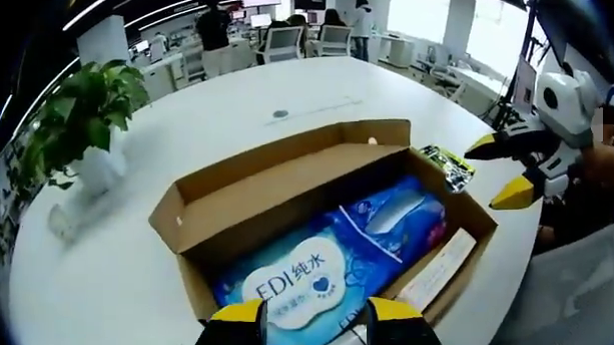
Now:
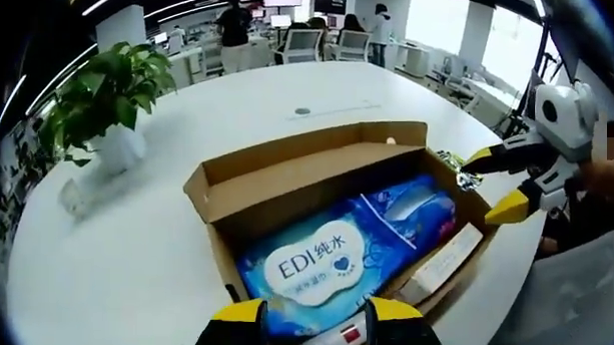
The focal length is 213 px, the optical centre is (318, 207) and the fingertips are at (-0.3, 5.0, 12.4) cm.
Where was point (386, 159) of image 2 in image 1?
[367, 165]
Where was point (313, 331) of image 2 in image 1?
out of view
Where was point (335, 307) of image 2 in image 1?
[316, 330]
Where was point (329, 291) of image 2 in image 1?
[309, 313]
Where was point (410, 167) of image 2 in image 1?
[394, 170]
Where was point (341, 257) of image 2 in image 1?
[320, 277]
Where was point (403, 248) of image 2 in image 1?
[387, 263]
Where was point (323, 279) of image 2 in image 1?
[302, 301]
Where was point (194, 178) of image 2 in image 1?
[163, 203]
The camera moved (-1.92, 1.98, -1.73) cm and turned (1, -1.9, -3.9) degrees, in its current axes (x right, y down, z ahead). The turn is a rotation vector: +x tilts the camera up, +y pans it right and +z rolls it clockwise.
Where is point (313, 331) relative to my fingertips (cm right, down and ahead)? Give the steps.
Match in image 1: out of view, so can't triangulate
Estimated depth ≈ 17.7 cm
Right of the camera ≈ -0.5 cm
Down from the camera ≈ 11.7 cm
From the fingertips = (right, down, depth) − fingertips = (-0.5, 11.7, 17.7) − (-0.3, 5.0, 12.4) = (-0.2, 6.7, 5.3) cm
Between the fingers? no
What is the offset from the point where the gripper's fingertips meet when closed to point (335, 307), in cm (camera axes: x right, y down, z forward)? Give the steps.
Match in image 1: (316, 330)
Lens distortion: too large to triangulate
Estimated depth ≈ 19.1 cm
Right of the camera ≈ 1.6 cm
Down from the camera ≈ 9.7 cm
From the fingertips = (right, down, depth) − fingertips = (1.6, 9.7, 19.1) − (-0.3, 5.0, 12.4) = (1.9, 4.7, 6.7) cm
Between the fingers? no
